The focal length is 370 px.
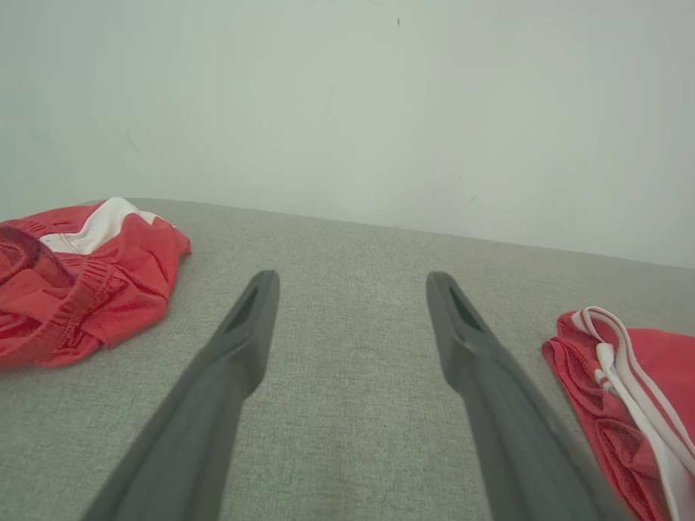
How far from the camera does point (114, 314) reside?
0.23 m

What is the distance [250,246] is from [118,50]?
1.383 ft

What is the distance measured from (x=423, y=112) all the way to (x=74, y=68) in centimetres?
54.2

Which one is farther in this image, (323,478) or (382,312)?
(382,312)

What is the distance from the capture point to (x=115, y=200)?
301 millimetres

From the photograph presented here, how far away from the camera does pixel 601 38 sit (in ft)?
1.76

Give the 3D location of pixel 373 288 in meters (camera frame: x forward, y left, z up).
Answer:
(0.323, -0.023, -0.025)

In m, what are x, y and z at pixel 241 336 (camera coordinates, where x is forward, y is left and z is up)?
(0.082, 0.024, -0.017)

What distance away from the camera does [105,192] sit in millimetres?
632

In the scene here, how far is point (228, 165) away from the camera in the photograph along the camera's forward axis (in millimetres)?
615

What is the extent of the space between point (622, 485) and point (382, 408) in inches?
5.39

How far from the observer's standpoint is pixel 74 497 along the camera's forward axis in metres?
0.16

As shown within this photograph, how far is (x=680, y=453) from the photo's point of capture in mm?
188

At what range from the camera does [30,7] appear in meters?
0.51

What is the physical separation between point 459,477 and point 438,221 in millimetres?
516

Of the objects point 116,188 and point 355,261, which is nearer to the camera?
point 355,261

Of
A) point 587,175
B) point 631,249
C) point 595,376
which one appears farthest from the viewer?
point 631,249

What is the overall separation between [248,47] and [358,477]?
0.57 meters

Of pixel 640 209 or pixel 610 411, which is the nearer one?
pixel 610 411

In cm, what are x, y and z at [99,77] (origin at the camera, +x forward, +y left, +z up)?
(55.2, 38.1, 28.3)

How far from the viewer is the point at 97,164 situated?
0.61m

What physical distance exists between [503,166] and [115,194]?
0.67m

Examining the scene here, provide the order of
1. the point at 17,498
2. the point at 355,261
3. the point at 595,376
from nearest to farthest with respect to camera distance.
the point at 17,498, the point at 595,376, the point at 355,261
